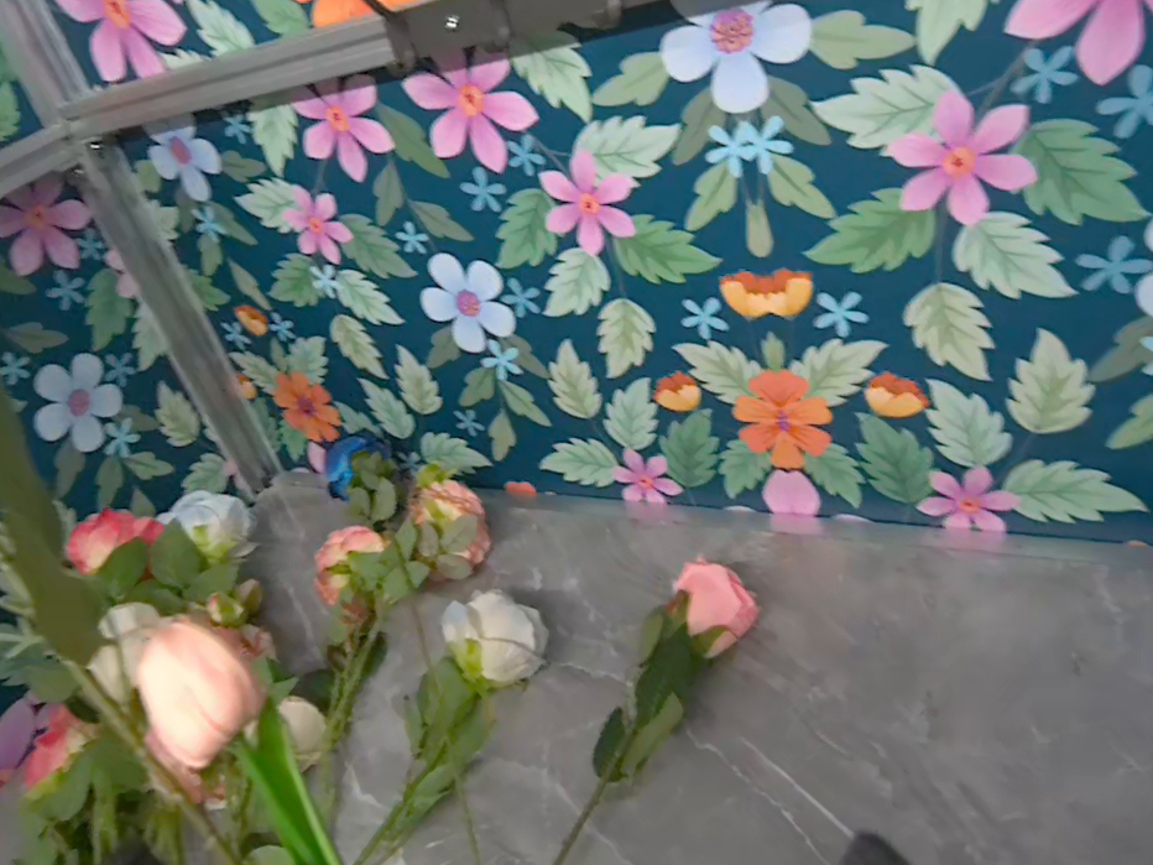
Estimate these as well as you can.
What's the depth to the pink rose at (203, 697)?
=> 25.3cm.
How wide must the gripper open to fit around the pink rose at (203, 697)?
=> 3.7cm.
